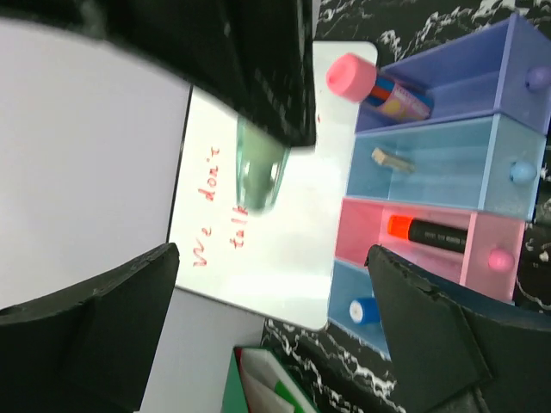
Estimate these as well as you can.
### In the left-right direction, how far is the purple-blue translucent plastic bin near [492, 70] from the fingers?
Right by 8.4 in.

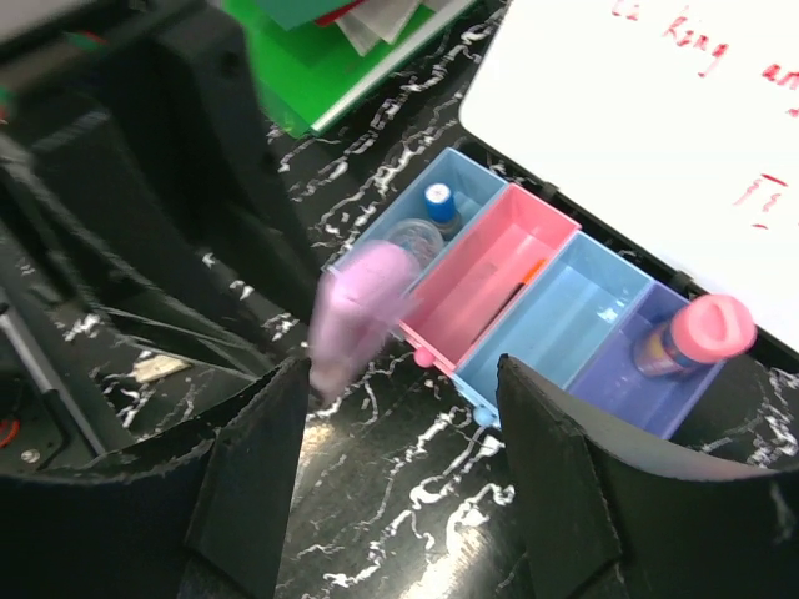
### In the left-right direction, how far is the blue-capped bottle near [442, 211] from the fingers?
Right by 1.5 in.

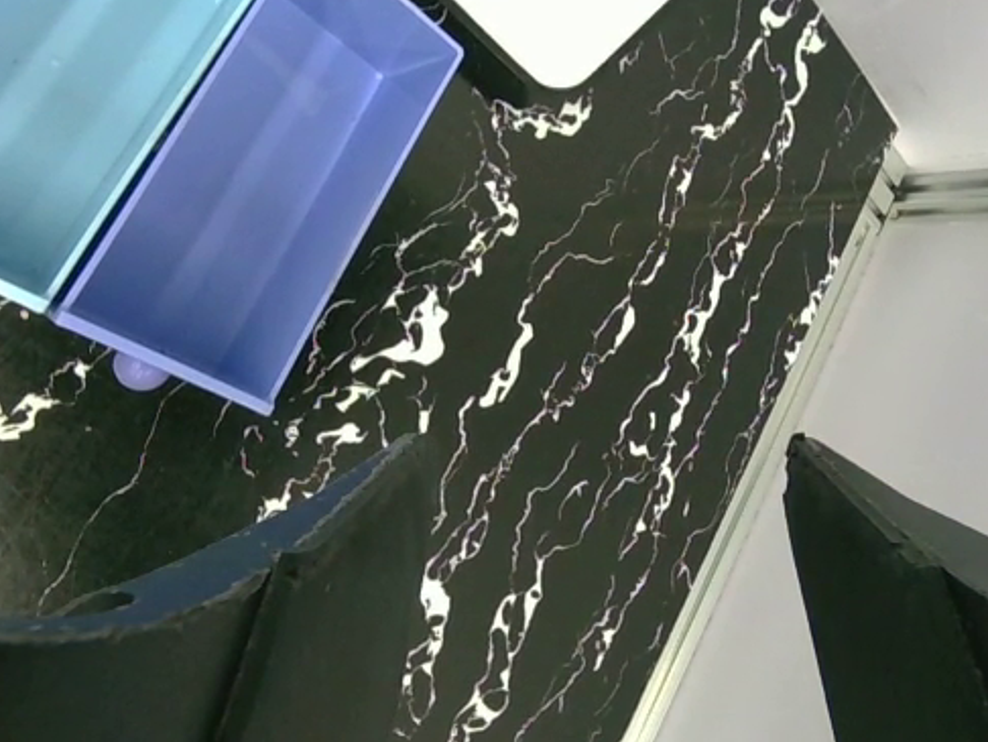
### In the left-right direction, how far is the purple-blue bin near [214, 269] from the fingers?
Left by 6.6 in.

